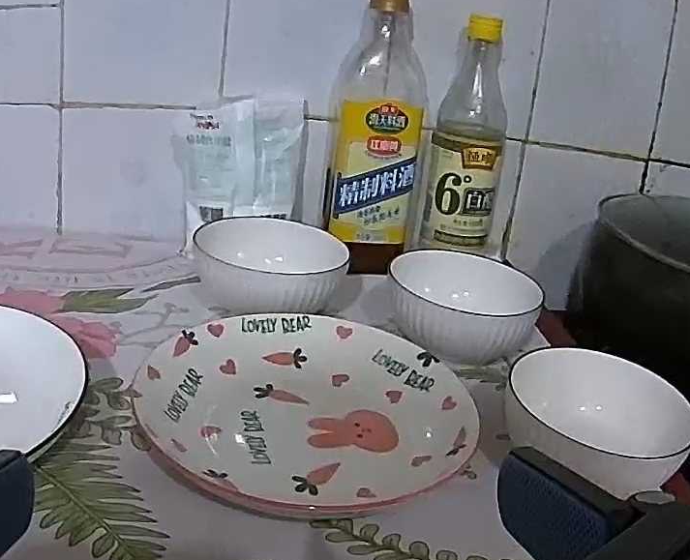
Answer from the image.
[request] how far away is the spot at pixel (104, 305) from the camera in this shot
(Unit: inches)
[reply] around 21.6 in
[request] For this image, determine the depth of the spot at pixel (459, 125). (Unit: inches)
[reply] around 25.6 in
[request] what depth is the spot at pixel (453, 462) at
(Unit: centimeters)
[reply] around 38.4 cm
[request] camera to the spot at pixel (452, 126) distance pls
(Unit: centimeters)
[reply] around 65.1 cm
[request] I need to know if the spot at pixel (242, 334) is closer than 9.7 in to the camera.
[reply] no
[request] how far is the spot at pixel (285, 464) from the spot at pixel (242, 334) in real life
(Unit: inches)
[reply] around 4.8 in
